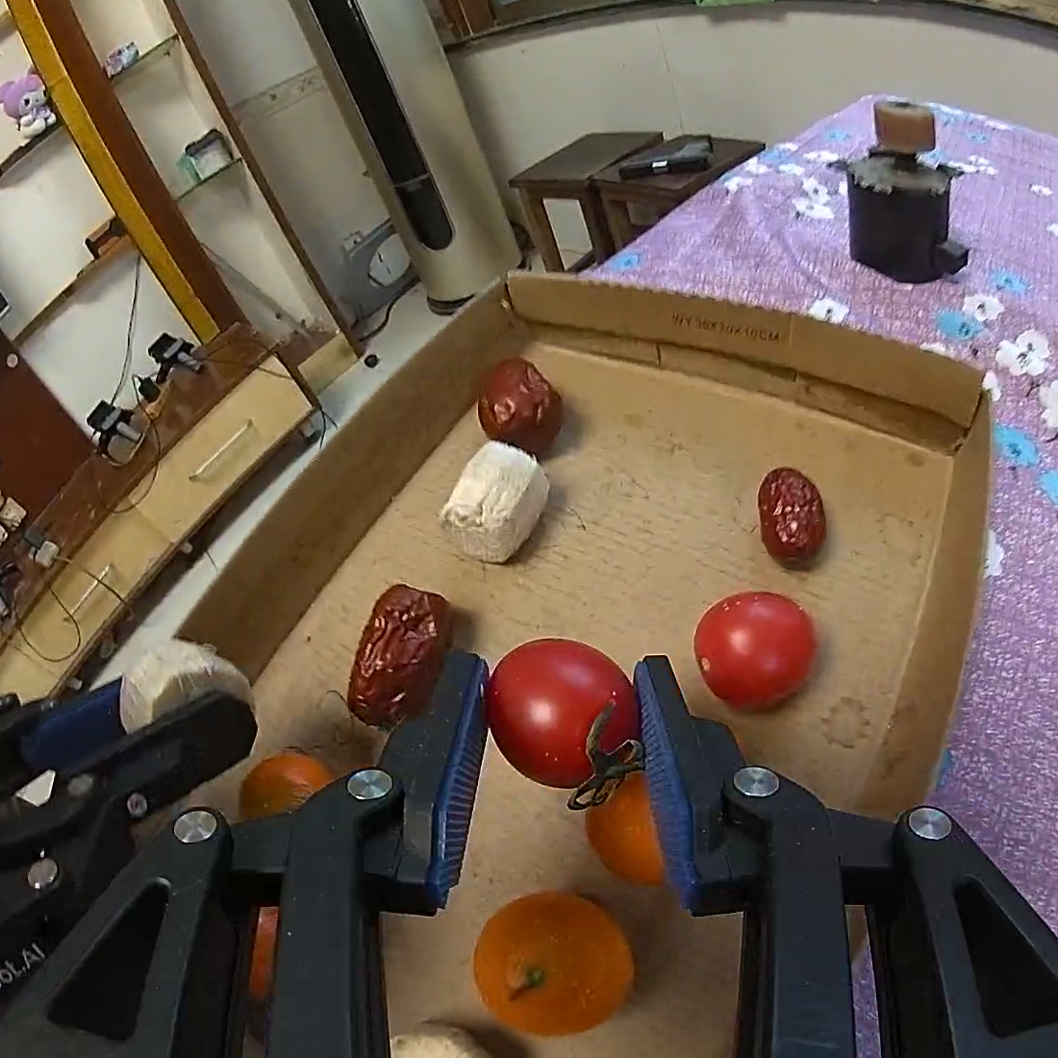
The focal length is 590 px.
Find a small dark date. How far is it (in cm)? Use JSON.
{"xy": [517, 406], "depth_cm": 20.3}
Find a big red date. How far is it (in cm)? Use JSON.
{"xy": [405, 640], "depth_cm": 16.1}
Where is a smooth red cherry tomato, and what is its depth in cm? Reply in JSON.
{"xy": [752, 644], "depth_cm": 13.6}
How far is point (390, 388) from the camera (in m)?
0.218
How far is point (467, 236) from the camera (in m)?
1.710
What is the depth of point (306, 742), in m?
0.172
